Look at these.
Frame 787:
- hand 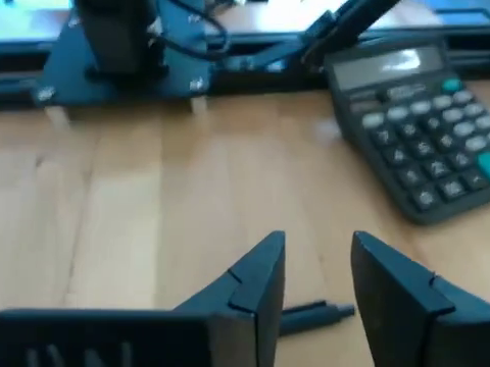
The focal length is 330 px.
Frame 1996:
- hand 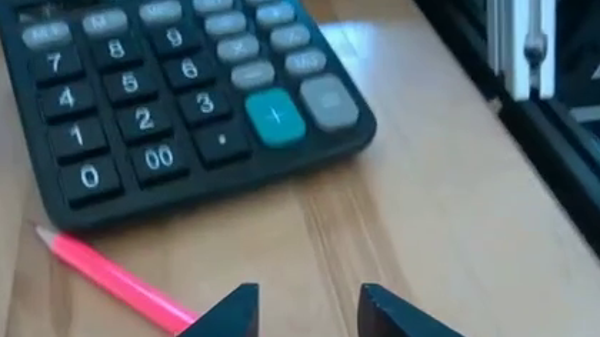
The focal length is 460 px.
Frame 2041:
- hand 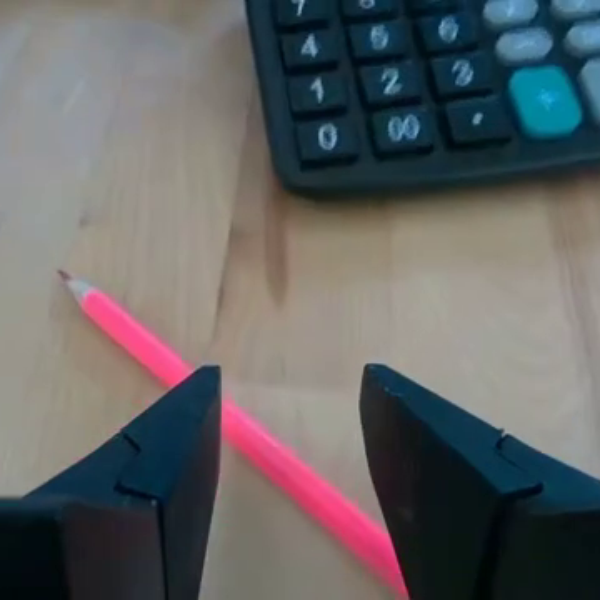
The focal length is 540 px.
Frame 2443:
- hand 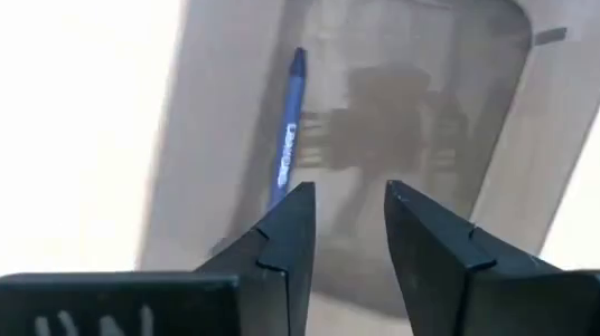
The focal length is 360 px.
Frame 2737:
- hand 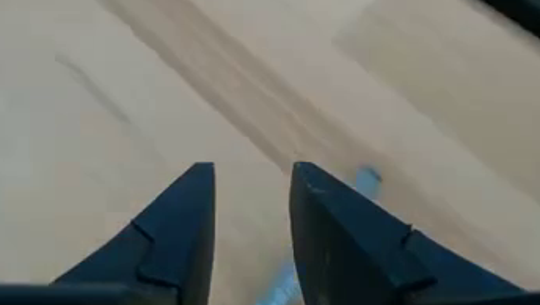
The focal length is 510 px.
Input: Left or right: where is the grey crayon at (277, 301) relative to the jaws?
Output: right
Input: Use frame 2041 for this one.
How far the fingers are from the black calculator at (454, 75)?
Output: roughly 4.5 in
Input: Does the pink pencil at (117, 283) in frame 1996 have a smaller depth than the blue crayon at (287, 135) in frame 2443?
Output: yes
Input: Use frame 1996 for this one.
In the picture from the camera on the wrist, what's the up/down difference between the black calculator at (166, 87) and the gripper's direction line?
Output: 1.8 in up
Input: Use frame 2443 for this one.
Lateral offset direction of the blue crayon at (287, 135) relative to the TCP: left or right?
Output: left
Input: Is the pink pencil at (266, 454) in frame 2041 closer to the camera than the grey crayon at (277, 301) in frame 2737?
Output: yes
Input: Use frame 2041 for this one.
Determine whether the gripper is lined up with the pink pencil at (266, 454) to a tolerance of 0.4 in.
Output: no
